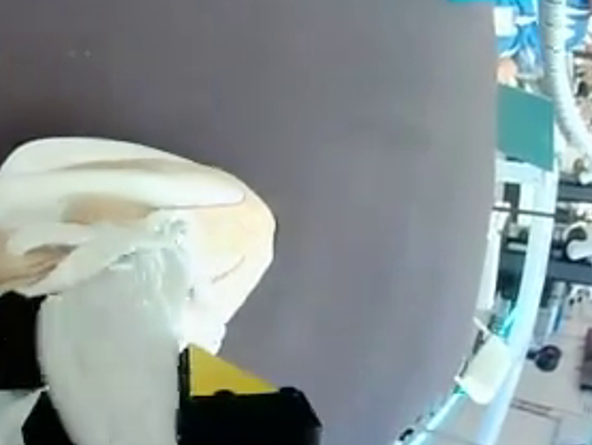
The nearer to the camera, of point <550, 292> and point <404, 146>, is point <404, 146>.
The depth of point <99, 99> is 18.9 cm.
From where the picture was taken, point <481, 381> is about 150.0 cm away.
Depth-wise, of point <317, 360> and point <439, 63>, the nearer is point <317, 360>.
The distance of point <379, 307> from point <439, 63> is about 29.8 cm.
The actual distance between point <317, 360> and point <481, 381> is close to 139.1 cm.
